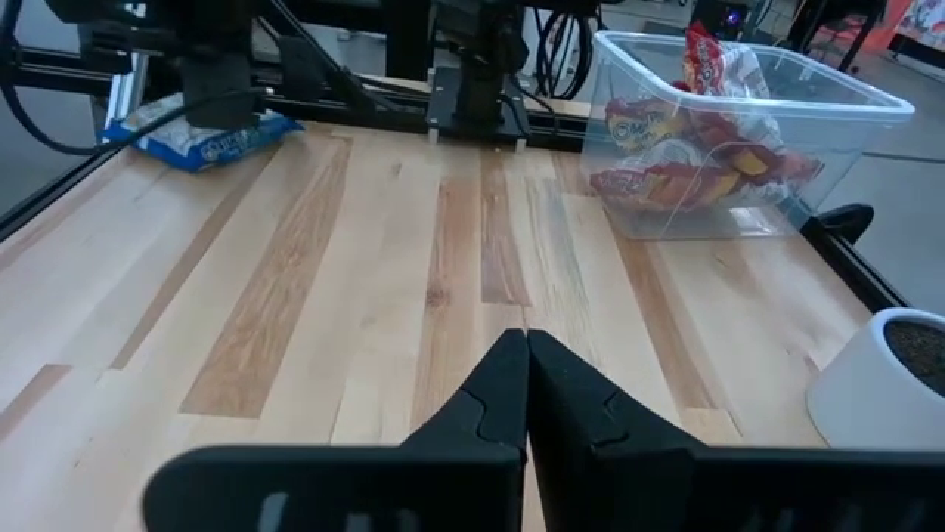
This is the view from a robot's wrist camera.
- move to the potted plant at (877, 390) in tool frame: 9.2 inches to the right, 4.6 inches down and 5.9 inches forward
